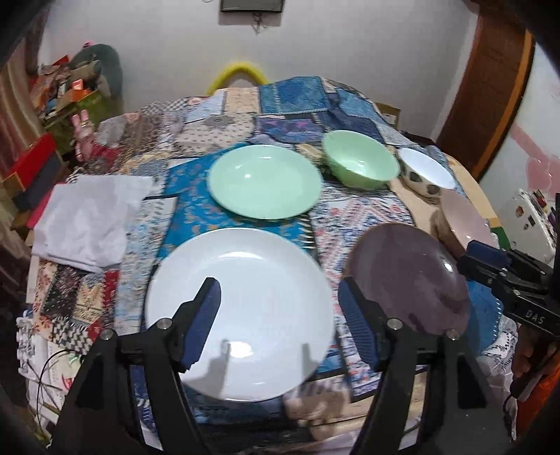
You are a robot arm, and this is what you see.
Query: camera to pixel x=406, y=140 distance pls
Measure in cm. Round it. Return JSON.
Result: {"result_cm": 59}
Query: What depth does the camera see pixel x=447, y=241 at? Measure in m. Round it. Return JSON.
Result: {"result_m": 0.25}
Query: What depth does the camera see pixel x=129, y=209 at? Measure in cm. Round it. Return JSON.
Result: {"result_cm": 44}
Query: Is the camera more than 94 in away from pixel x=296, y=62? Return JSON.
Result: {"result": false}
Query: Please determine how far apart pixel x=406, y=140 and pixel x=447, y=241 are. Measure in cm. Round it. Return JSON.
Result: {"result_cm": 49}
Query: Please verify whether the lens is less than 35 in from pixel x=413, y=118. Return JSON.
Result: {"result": false}
